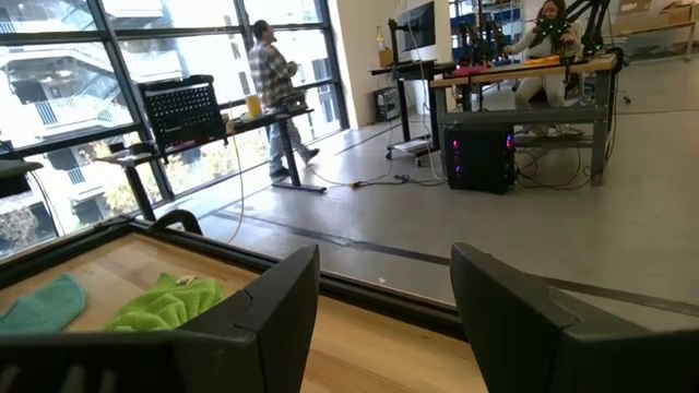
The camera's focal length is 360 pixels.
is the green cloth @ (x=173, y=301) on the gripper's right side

nope

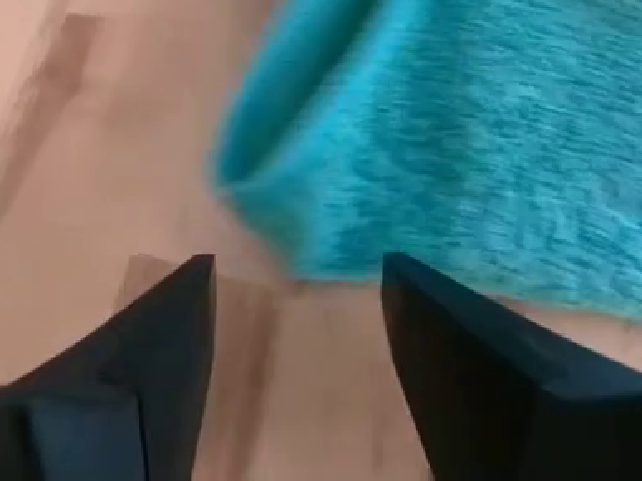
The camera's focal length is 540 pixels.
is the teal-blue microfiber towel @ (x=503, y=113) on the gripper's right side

yep

